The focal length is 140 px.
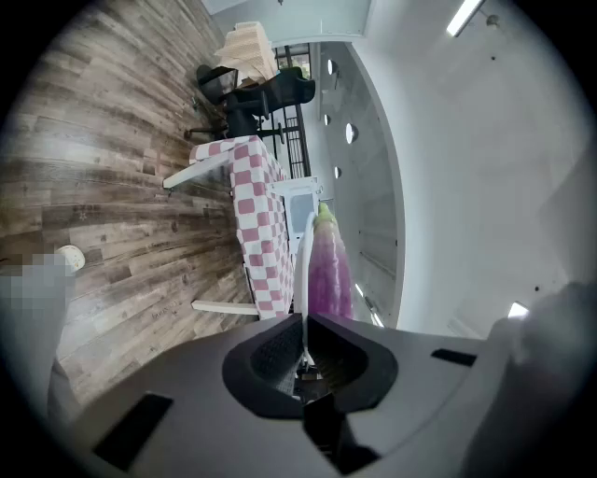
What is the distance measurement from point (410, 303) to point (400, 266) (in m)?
0.67

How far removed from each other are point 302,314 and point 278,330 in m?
0.03

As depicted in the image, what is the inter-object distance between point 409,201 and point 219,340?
85.00 inches

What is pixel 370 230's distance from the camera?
15.127ft

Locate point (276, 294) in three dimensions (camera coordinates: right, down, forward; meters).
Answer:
(-0.126, 0.293, 0.728)

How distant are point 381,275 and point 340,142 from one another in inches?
209.89

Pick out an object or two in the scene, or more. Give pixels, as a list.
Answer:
- white plate [301, 258]
- eggplant [329, 271]

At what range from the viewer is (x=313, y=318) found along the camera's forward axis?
9.4 centimetres

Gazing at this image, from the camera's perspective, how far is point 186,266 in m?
0.89

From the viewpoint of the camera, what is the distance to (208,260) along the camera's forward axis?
1.14 meters

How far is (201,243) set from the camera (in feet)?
3.51

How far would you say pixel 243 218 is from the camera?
654 millimetres

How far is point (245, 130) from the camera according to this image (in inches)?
42.27

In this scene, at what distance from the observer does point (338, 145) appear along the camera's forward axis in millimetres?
5062

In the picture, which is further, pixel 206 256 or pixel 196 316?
pixel 206 256

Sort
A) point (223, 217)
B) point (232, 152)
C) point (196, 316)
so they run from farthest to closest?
point (223, 217) > point (196, 316) > point (232, 152)

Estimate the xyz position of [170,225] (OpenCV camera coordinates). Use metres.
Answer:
(-0.903, -0.105, 0.775)
